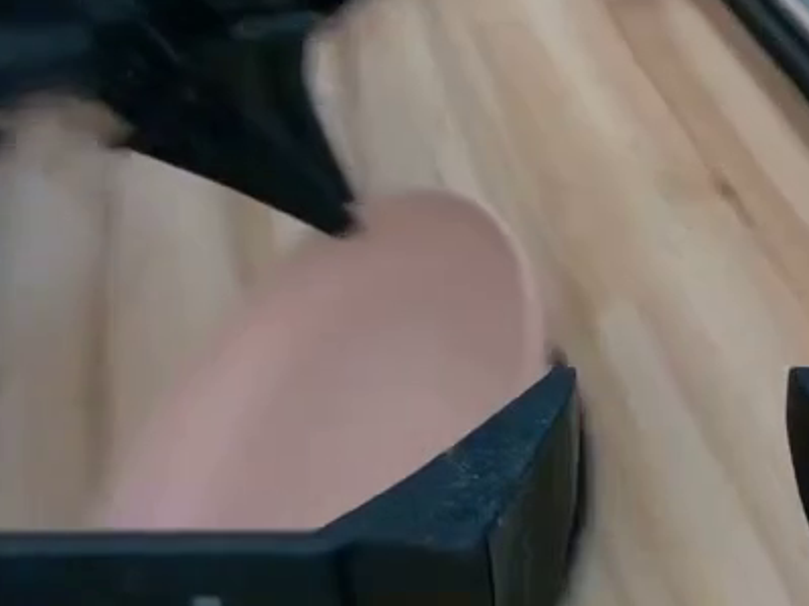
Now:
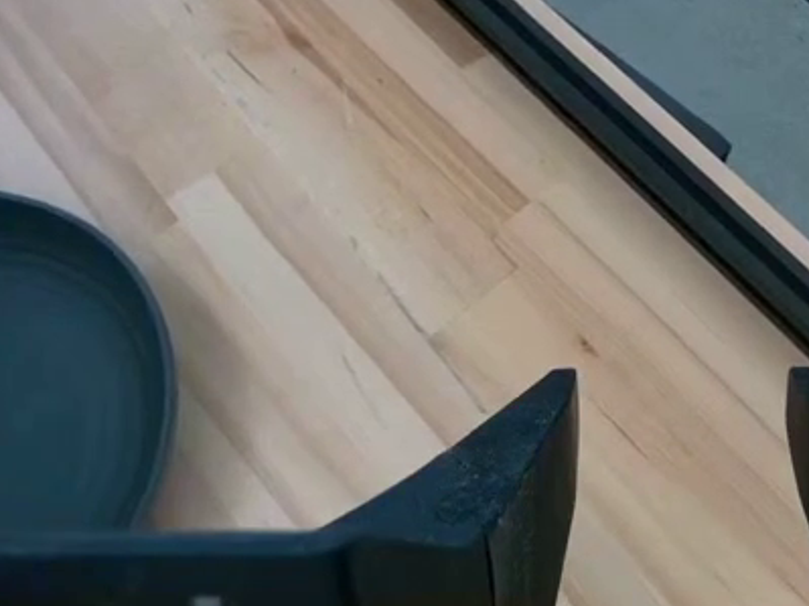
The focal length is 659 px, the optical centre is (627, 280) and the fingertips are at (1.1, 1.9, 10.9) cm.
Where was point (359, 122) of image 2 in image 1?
[763, 266]
